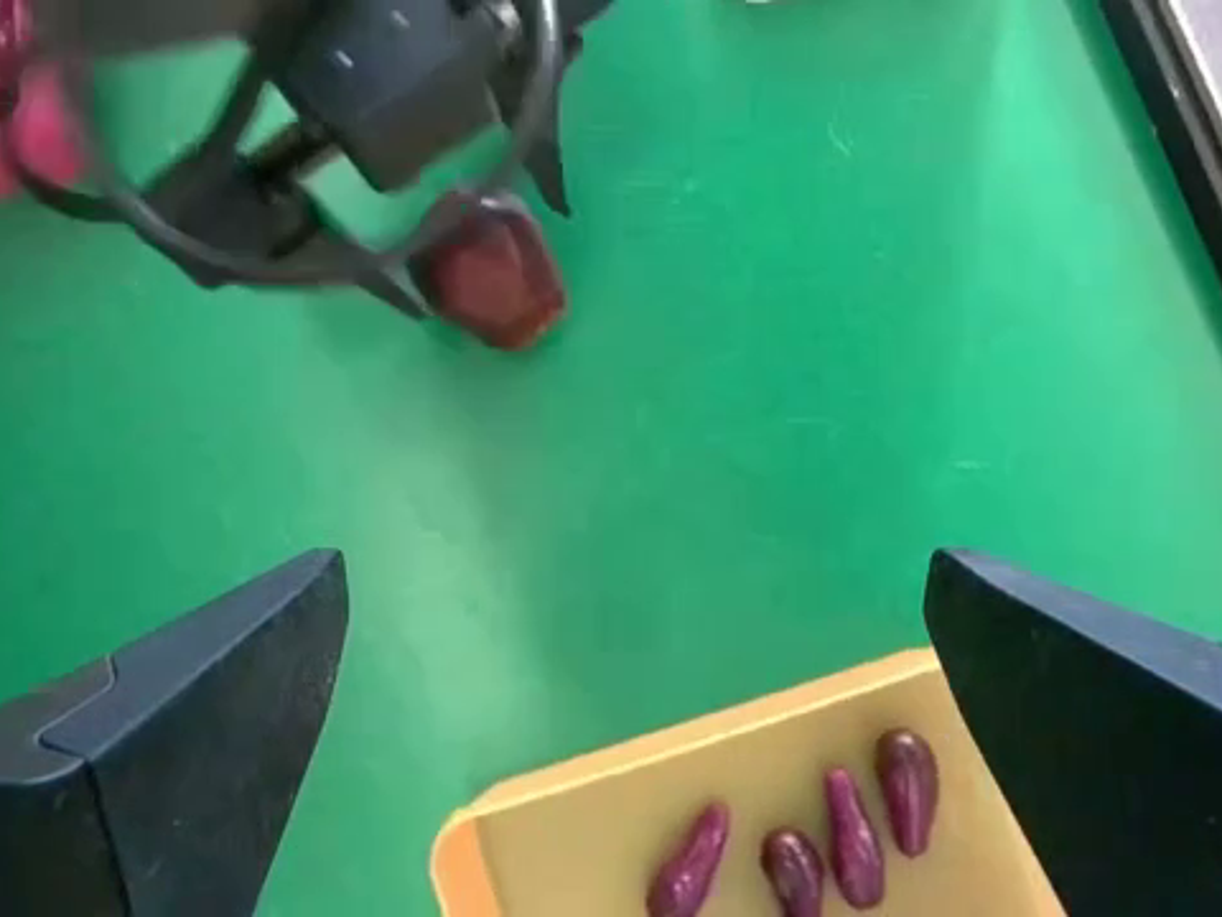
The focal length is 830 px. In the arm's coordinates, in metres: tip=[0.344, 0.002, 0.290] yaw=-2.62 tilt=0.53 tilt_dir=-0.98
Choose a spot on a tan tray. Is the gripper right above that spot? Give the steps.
Tan tray: pixel (551, 852)
Going straight down, the gripper lands at: (633, 602)
Error right in the picture ≈ -0.039 m
Error up in the picture ≈ -0.115 m
Picture right, in the arm's axes = (cos(yaw), sin(yaw)) = (cos(-2.62), sin(-2.62)) = (-0.867, -0.498)
Picture up, in the arm's axes = (-sin(yaw), cos(yaw)) = (0.498, -0.867)
Move = error right * picture right + error up * picture up = -0.039 * (-0.867, -0.498) + (-0.115) * (0.498, -0.867) = (-0.023, 0.119) m
New position = tip + move = (0.344, 0.002) + (-0.023, 0.119) = (0.321, 0.121) m
Length of the move = sqrt((-0.023)^2 + 0.119^2) = 0.121 m
Lined up (within 0.02 m)? 0.121 >= 0.02, so no
